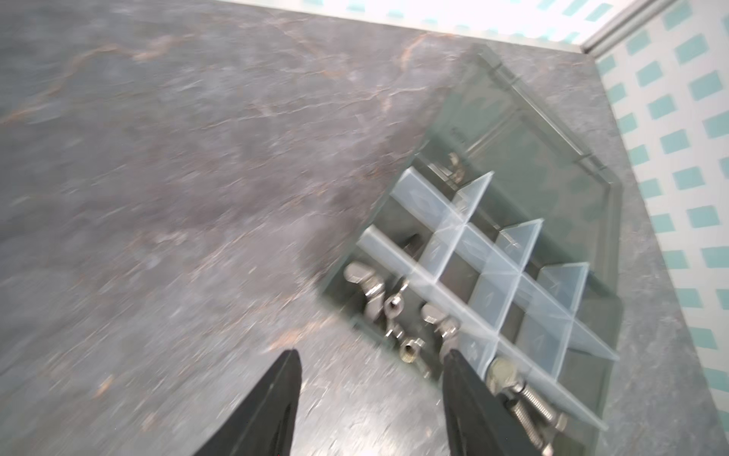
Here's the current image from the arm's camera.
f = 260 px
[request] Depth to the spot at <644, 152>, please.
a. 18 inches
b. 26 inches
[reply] a
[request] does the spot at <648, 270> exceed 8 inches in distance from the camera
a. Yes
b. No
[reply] a
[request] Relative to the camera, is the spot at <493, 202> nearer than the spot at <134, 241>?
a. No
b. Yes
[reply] a
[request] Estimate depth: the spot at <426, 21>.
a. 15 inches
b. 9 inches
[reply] a
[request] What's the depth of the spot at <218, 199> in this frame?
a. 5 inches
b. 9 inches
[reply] b
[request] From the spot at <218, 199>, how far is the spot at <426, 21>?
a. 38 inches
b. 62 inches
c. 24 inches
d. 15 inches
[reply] d
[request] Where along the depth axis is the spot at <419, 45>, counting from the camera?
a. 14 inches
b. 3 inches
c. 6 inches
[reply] a
